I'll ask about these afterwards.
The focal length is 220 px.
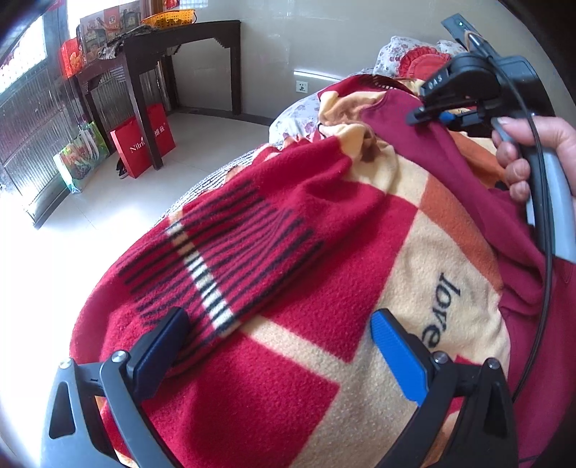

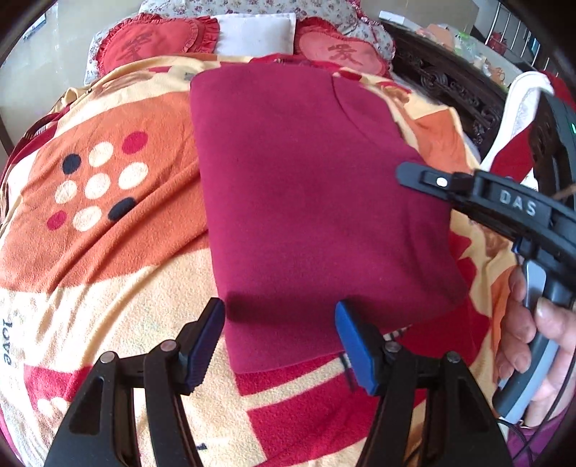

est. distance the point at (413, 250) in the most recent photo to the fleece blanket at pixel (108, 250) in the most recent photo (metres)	0.24
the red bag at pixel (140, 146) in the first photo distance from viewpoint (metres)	0.95
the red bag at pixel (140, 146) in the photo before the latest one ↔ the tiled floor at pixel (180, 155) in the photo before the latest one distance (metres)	0.27
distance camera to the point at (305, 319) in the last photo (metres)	0.12
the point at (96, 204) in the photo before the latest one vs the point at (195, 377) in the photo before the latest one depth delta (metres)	0.88
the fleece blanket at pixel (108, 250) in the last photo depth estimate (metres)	0.15
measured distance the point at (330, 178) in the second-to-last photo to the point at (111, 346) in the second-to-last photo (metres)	0.18
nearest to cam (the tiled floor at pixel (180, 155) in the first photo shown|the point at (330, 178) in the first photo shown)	point at (330, 178) in the first photo shown
